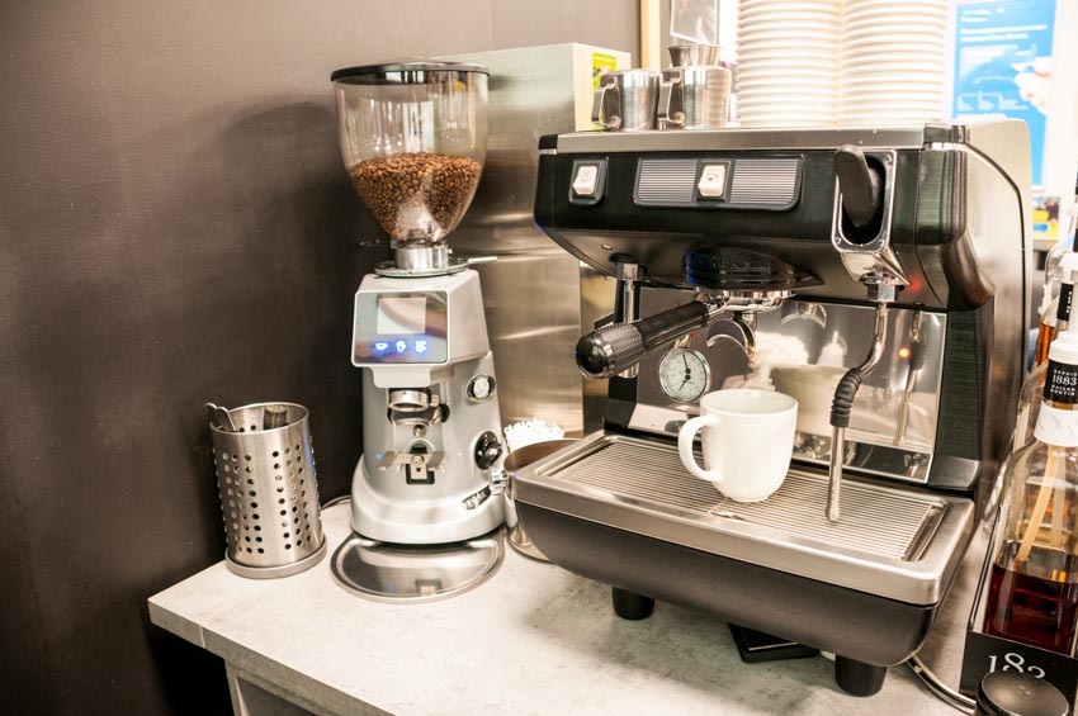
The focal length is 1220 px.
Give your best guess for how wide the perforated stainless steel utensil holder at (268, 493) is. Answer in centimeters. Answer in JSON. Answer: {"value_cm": 11.1}
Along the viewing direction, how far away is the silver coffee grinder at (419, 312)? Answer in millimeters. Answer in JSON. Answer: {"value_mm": 1406}
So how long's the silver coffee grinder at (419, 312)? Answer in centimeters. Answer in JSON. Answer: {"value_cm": 62.9}
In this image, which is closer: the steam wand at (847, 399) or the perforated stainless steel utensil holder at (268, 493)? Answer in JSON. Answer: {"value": "steam wand"}
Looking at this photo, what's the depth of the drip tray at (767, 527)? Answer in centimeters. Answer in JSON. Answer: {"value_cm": 111.5}
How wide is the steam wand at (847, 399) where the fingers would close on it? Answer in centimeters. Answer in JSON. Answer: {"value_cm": 1.7}
